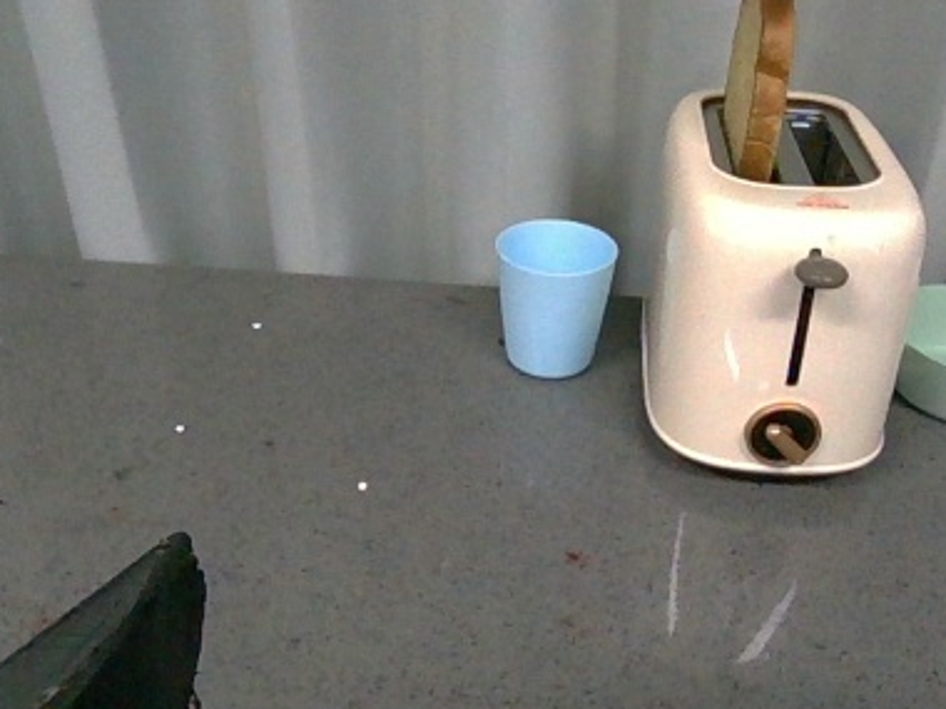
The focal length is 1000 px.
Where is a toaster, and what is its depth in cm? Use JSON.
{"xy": [777, 309], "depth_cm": 50.0}
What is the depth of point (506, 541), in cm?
52.1
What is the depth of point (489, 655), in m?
0.454
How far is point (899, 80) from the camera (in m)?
0.679
